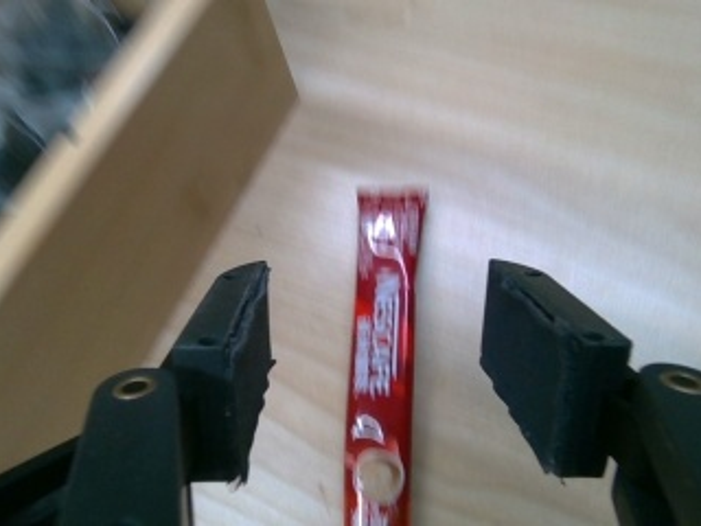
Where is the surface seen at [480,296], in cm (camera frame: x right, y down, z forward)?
(4.6, 1.2, 17.0)

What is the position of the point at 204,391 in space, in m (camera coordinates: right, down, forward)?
(-0.022, 0.019, 0.071)

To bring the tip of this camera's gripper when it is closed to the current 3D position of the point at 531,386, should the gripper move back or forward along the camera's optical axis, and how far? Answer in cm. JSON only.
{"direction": "back", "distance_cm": 3.0}

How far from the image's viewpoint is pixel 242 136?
185 millimetres

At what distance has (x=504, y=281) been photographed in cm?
9.3

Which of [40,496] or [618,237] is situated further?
[618,237]

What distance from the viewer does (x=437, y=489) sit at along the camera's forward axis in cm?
15.1

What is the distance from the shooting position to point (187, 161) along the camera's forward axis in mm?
161

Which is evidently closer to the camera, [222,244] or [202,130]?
[202,130]

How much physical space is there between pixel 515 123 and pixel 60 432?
200mm

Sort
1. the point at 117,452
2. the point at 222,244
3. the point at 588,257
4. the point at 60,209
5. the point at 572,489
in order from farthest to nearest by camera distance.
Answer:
the point at 222,244
the point at 588,257
the point at 572,489
the point at 60,209
the point at 117,452

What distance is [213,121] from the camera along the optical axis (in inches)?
6.55

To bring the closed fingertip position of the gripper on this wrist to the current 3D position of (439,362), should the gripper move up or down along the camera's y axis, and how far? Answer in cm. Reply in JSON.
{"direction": "down", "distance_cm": 2.8}

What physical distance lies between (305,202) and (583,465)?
142mm

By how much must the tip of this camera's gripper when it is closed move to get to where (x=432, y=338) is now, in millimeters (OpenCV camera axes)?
(23, 20, 55)

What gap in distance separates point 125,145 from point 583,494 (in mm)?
170

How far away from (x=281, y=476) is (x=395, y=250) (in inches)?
3.39

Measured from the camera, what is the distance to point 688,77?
18.9 cm

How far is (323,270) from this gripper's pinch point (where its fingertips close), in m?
0.072

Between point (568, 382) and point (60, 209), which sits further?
point (60, 209)

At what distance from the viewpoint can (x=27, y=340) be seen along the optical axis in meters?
0.127

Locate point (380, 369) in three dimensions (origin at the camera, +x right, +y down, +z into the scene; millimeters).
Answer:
(10, 35, 156)

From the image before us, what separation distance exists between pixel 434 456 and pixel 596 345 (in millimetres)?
98

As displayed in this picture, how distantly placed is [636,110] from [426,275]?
106 mm

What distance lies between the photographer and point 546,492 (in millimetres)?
146

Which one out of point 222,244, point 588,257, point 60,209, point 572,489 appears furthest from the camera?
point 222,244

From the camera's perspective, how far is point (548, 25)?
20.8 cm
